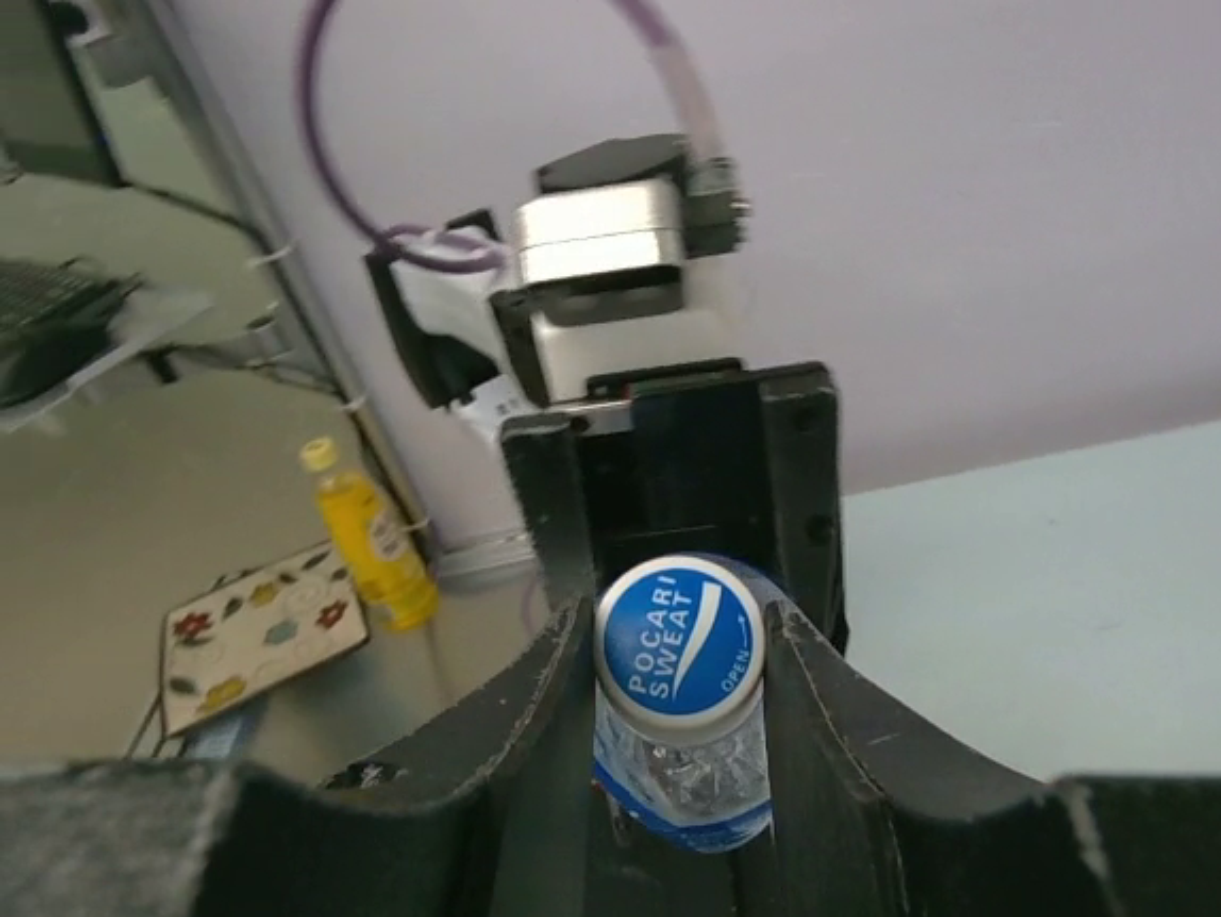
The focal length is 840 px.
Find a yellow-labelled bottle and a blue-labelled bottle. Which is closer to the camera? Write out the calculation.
Yellow-labelled bottle: at (390, 573), depth: about 83.5 cm
Blue-labelled bottle: at (677, 622), depth: about 13.6 cm
Comparison: 13.6 < 83.5
Closer: blue-labelled bottle
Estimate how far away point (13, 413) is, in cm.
57.8
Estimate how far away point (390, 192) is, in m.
0.730
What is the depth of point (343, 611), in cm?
89.6
